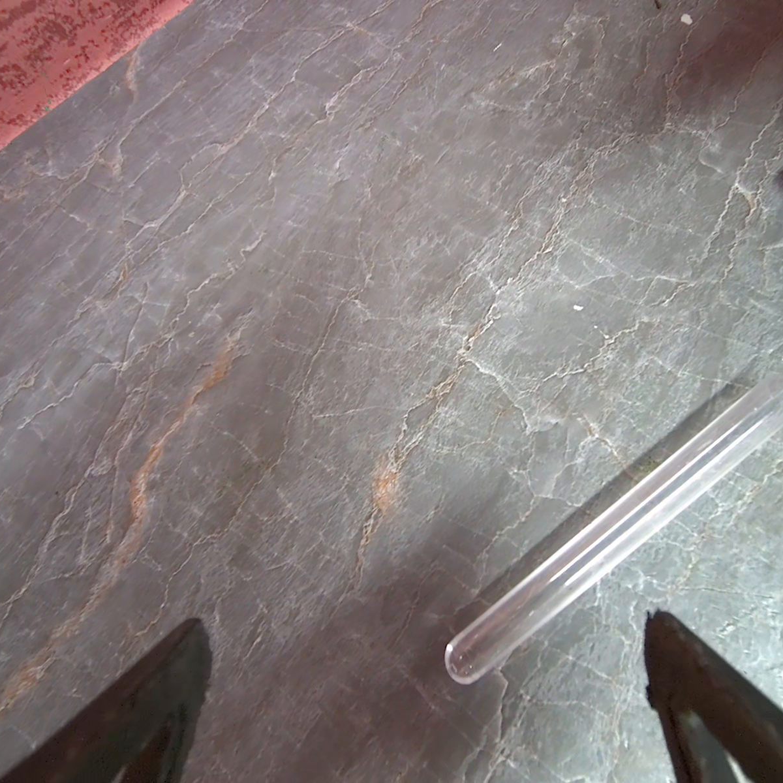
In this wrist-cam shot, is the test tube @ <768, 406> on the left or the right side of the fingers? It's right for the test tube @ <768, 406>.
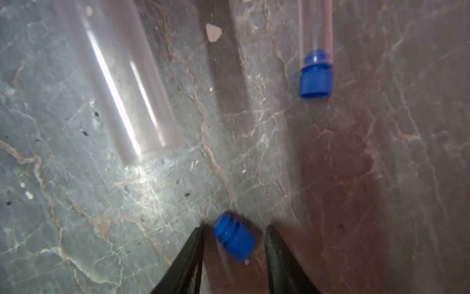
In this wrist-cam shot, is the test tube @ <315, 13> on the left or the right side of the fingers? It's right for the test tube @ <315, 13>.
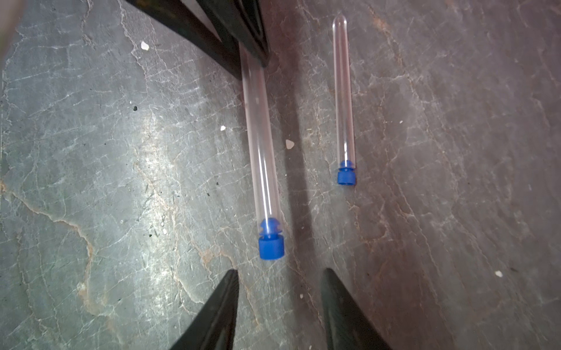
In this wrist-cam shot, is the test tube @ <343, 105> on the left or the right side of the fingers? It's right for the test tube @ <343, 105>.
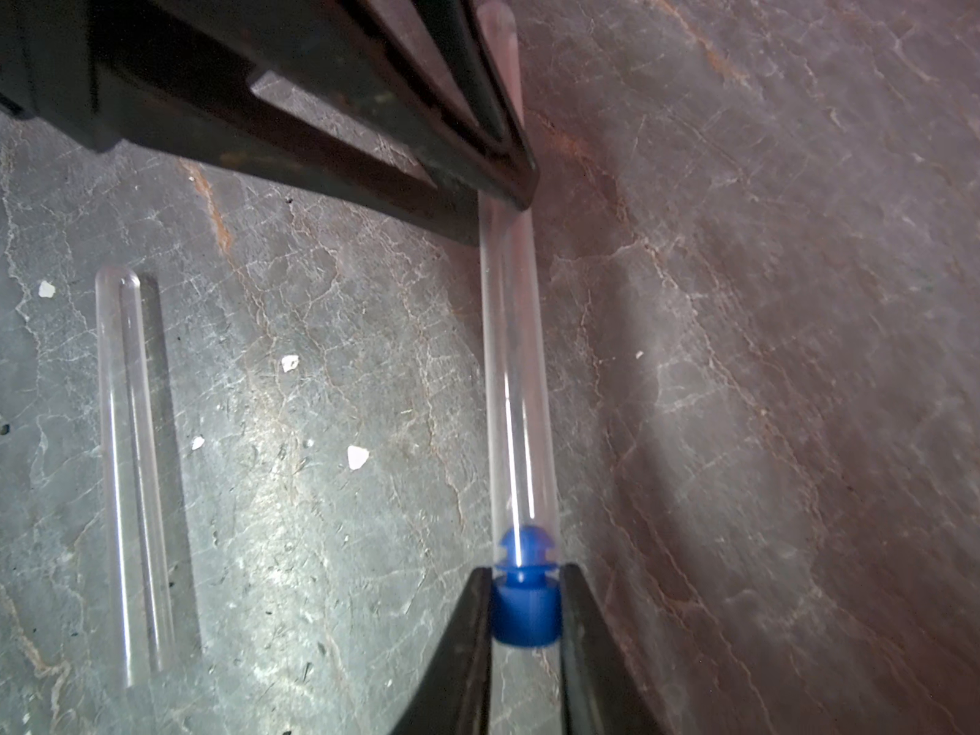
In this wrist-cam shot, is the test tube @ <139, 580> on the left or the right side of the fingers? It's left for the test tube @ <139, 580>.
